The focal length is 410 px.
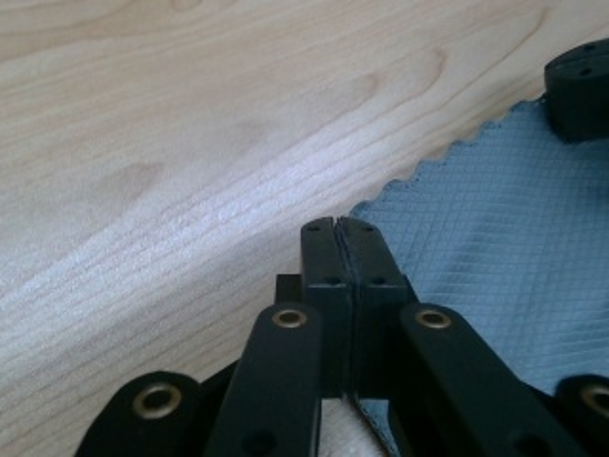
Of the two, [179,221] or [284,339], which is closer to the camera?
[284,339]

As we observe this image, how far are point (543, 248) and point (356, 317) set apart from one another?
0.076 m

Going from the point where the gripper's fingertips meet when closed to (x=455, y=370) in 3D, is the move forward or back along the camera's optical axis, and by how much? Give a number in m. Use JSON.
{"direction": "back", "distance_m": 0.055}

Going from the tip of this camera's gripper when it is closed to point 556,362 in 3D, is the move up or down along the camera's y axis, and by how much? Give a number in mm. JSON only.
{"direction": "down", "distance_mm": 26}

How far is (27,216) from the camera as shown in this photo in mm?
107

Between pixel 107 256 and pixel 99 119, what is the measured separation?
43 mm

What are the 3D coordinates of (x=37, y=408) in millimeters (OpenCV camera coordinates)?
(-62, 41, 93)

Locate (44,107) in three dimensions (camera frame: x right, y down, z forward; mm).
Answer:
(-76, -35, 118)

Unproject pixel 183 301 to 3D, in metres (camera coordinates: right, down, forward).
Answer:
(-0.032, 0.019, 0.108)

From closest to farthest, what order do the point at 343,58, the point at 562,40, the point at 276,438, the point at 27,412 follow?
the point at 276,438 < the point at 27,412 < the point at 343,58 < the point at 562,40

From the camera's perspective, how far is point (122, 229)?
4.38 inches

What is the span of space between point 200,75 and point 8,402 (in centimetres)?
10.5

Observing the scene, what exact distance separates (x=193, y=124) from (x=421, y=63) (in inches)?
3.52

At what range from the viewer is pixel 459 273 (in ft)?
0.357

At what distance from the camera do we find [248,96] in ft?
0.443

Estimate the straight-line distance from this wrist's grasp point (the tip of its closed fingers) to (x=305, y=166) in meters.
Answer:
0.033

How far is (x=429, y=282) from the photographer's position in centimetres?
10.5

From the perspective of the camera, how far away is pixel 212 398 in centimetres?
6.1

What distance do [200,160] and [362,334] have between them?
0.246ft

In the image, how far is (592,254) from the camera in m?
0.124

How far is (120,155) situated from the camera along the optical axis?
0.119m

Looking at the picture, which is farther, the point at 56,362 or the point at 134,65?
the point at 134,65

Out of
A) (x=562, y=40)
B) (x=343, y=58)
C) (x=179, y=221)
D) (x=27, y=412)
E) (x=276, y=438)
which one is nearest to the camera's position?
(x=276, y=438)

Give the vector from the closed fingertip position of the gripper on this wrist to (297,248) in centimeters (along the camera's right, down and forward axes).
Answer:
(-0.9, -0.2, 0.7)

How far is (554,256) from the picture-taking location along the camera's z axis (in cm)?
12.1

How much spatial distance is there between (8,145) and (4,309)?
0.151 ft

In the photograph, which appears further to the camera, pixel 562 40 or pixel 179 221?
pixel 562 40
